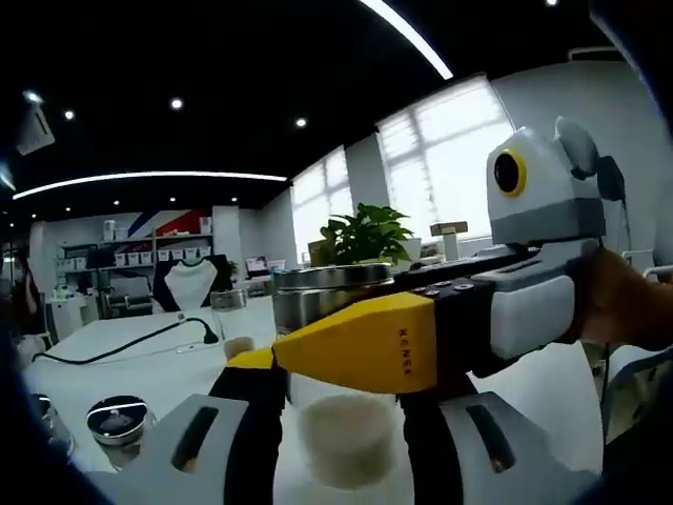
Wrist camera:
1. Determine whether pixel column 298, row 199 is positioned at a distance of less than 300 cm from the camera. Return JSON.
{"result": false}
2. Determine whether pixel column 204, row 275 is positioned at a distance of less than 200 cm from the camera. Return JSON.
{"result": true}
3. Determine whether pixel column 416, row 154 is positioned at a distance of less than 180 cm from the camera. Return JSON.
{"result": false}
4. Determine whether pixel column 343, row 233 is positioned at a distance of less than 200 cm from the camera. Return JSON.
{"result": true}
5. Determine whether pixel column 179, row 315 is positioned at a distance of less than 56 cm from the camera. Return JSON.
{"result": true}
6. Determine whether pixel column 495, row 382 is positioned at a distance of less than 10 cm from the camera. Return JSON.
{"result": false}
